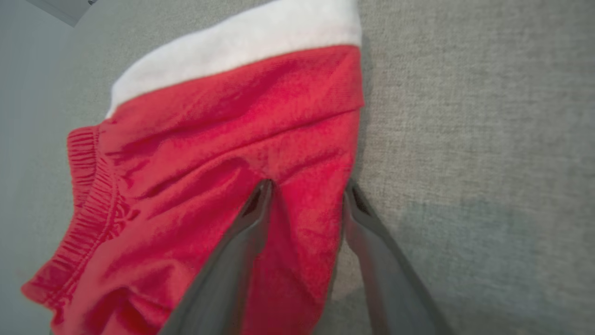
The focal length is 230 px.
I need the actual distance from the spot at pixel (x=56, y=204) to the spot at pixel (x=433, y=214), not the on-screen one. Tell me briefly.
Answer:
Looks like 12.7 inches.
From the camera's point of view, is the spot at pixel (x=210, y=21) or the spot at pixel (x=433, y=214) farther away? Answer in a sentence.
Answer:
The spot at pixel (x=210, y=21) sits farther back.
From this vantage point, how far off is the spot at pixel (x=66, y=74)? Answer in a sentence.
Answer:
The depth is 11.0 inches.
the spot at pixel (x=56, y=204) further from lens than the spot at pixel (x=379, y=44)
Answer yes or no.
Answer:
Yes
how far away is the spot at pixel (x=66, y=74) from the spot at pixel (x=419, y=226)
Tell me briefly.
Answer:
About 16.4 inches apart.
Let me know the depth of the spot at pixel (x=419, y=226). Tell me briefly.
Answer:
3.4 inches or so.
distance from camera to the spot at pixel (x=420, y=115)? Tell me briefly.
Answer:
Estimated at 3.6 inches.
